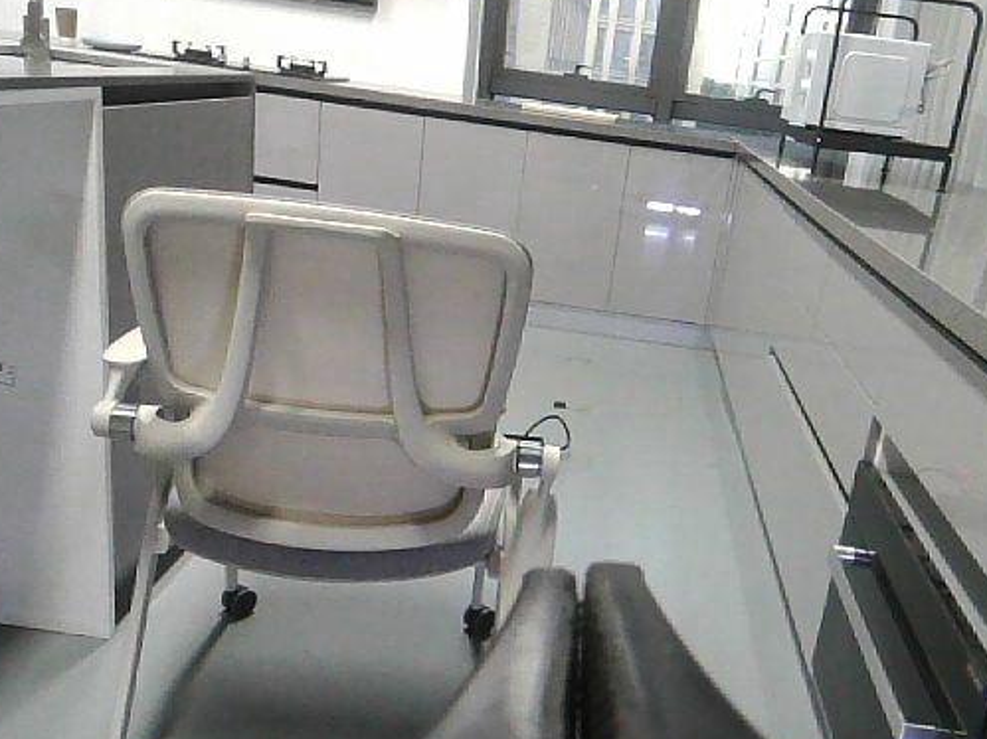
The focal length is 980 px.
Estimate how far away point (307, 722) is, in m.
1.527
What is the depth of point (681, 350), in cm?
390.5
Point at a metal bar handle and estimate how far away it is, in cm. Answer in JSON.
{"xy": [912, 732], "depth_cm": 105.6}
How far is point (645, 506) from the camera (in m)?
2.442
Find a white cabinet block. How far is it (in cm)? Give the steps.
Location: (574, 176)
Opposite edges: (520, 215), (618, 228)
Size in pixels = sqrt((618 - 520)^2 + (228 - 215)^2) = 99 px
True size: about 39.0 cm
Depth = focal length * true size / size in pixels = 980 * 39.0 / 99 = 386.1 cm
